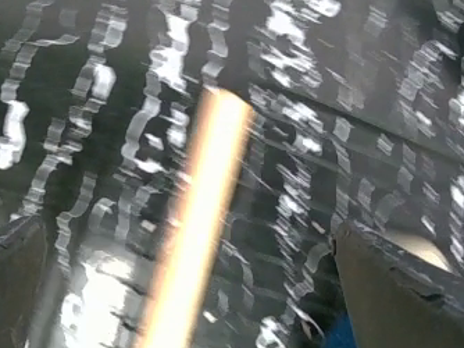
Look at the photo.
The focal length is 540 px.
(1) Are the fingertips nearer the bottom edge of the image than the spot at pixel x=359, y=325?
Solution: no
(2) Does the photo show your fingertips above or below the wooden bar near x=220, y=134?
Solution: below
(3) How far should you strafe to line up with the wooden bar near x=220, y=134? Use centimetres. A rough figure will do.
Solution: right by 1 centimetre
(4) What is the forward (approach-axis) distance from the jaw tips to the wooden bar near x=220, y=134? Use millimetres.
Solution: 89 millimetres
